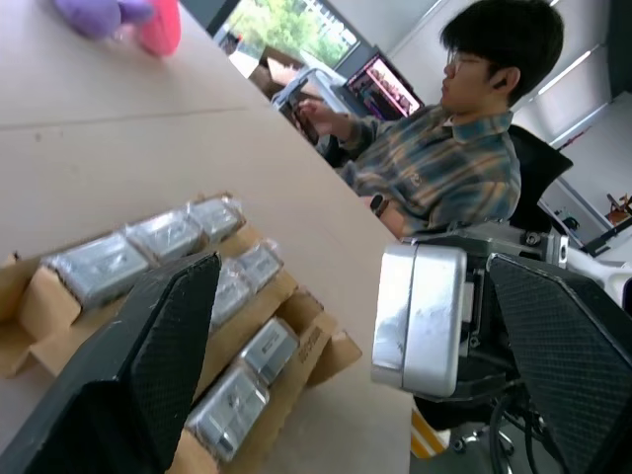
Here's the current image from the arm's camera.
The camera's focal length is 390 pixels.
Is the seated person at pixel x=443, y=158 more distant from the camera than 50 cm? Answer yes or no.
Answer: yes
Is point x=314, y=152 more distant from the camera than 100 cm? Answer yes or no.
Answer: no
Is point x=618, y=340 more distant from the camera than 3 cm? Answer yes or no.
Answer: yes
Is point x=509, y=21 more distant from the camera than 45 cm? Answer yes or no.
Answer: yes
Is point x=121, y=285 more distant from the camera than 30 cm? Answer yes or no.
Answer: no
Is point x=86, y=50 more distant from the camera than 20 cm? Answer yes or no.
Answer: yes
